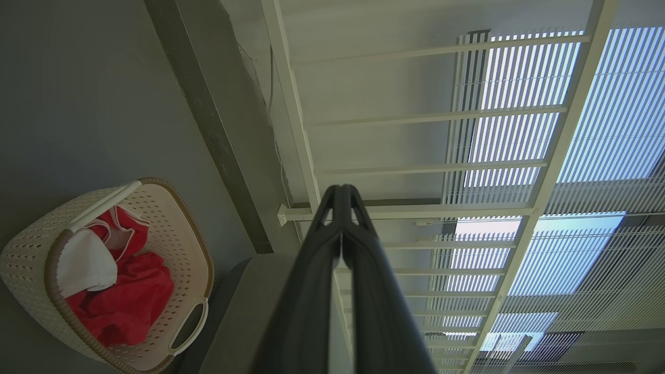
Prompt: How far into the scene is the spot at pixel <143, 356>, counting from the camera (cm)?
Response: The camera is 40.1 centimeters from the spot at pixel <143, 356>.

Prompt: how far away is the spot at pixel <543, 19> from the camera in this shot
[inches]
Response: About 28.0 inches.

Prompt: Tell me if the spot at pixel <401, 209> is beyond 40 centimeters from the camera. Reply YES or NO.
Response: YES

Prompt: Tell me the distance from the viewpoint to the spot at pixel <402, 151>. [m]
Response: 1.081 meters.

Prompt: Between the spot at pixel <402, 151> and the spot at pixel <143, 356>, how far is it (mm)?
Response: My estimate is 1002 millimeters.

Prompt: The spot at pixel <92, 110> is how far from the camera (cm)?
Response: 43.4 centimeters.

